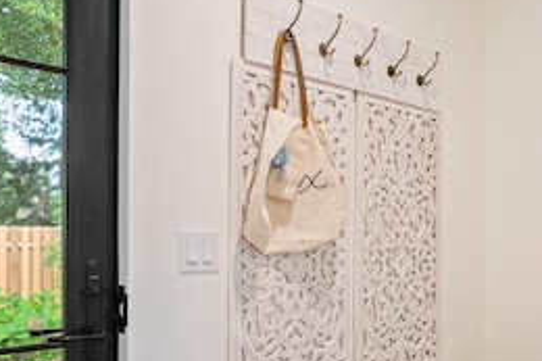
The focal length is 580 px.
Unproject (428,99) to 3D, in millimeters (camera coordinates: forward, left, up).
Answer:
(2267, -629, 319)

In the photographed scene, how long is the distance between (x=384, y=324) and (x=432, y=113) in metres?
0.86

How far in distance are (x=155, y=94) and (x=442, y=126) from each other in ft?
3.93

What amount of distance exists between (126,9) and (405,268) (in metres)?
1.24

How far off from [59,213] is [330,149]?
80cm

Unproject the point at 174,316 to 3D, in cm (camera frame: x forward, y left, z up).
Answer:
(161, 24, -36)

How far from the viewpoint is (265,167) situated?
1695mm

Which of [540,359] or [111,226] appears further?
[540,359]

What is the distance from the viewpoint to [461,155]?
2408 mm

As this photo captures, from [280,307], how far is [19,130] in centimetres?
81

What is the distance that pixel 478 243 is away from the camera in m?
2.44

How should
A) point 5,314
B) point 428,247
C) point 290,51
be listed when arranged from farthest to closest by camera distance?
point 428,247 > point 290,51 > point 5,314

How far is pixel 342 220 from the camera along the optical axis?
190 centimetres

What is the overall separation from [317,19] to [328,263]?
2.59 ft

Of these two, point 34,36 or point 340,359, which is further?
point 340,359

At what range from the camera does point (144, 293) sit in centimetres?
157

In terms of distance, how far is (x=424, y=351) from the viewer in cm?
216

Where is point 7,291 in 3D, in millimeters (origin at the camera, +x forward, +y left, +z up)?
(1498, 585, -267)

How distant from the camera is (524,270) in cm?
228

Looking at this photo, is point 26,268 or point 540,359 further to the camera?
point 540,359

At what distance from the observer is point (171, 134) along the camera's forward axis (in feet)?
5.43

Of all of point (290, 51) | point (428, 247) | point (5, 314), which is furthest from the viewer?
point (428, 247)

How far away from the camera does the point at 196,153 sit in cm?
169
